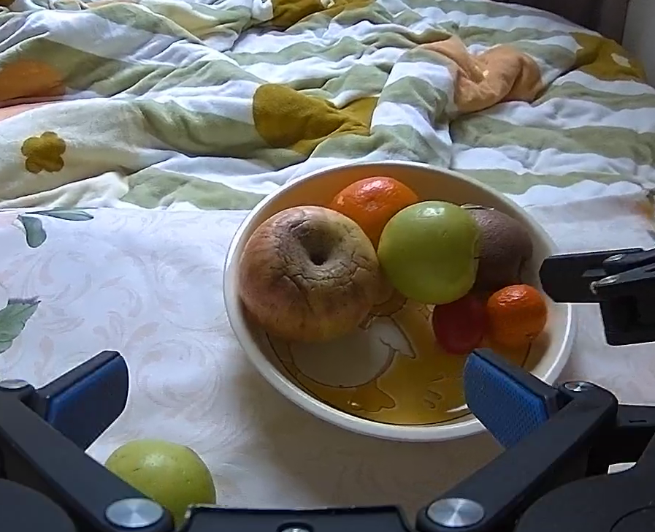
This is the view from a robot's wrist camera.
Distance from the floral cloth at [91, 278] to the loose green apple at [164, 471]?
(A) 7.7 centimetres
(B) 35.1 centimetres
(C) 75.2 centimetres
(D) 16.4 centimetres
(D)
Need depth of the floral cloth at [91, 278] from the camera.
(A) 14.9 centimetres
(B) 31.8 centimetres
(B)
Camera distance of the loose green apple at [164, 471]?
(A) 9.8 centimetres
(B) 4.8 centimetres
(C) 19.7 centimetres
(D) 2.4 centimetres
(C)
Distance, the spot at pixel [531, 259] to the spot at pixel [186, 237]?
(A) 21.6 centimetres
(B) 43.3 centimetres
(A)
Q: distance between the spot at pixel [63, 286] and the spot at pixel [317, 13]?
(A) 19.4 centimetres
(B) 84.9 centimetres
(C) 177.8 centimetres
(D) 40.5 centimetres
(B)
